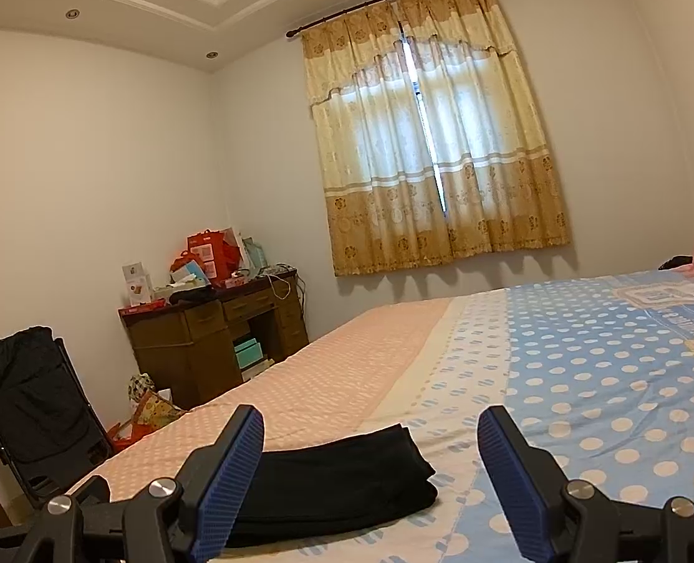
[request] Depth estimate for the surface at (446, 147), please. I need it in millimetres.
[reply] 2202 millimetres
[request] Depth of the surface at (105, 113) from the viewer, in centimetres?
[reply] 198.9 centimetres
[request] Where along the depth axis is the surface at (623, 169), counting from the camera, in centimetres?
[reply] 176.8 centimetres
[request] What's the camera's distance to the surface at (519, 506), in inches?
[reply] 2.9 inches
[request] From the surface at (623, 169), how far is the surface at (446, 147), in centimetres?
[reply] 111.4 centimetres
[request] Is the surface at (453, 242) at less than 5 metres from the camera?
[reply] Yes
